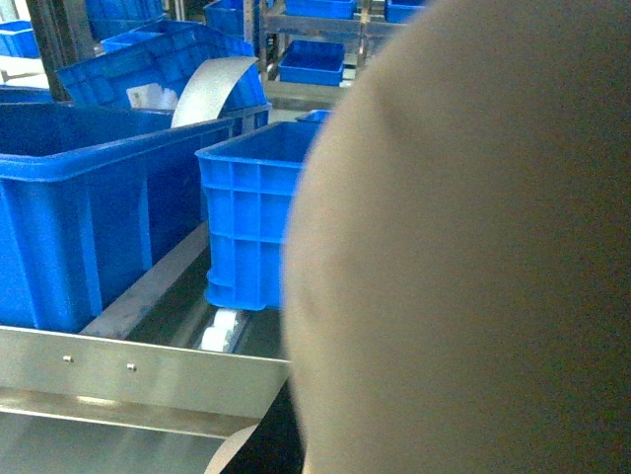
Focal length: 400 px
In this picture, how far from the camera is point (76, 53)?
91.7 centimetres.
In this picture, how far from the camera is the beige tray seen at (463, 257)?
4.9 centimetres.
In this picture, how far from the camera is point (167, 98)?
76.0 centimetres.
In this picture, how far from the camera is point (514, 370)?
4.7 centimetres.
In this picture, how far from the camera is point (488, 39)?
5.5 centimetres.
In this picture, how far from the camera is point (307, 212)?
7.0 centimetres.
